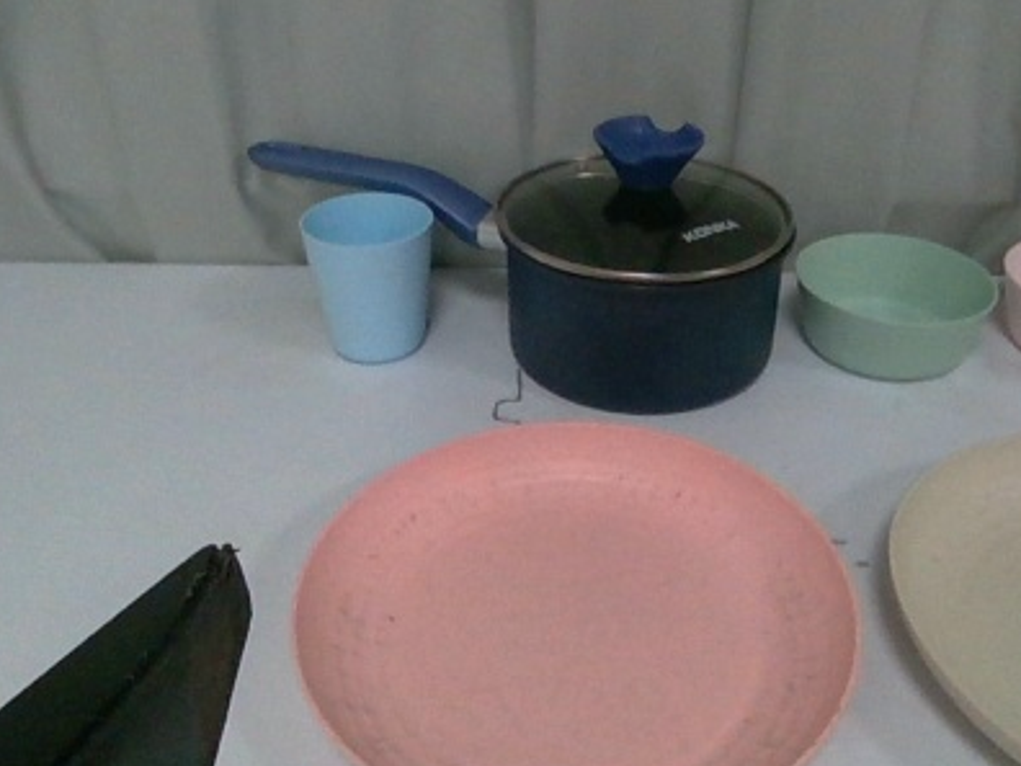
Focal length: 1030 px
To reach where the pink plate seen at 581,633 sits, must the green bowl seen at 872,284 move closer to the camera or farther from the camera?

Closer

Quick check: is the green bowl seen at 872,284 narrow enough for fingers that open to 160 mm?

Yes

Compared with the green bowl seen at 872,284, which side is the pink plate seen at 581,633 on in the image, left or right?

Left

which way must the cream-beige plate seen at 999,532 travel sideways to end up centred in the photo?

Left

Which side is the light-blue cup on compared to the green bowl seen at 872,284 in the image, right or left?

Left

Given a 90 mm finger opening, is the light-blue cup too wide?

No

